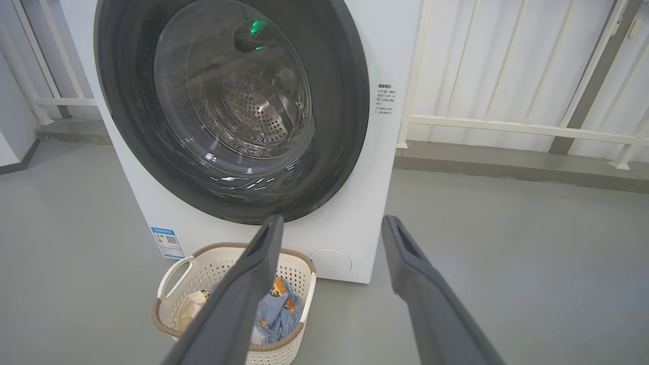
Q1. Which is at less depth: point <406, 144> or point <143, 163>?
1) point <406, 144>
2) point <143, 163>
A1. 2)

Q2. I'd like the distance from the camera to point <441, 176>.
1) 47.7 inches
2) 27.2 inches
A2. 1)

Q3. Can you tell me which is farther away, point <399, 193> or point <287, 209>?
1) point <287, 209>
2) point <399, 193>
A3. 2)

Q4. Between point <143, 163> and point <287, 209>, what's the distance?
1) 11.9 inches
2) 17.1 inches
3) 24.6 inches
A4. 1)

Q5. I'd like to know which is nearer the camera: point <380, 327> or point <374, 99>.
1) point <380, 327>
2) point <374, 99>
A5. 2)

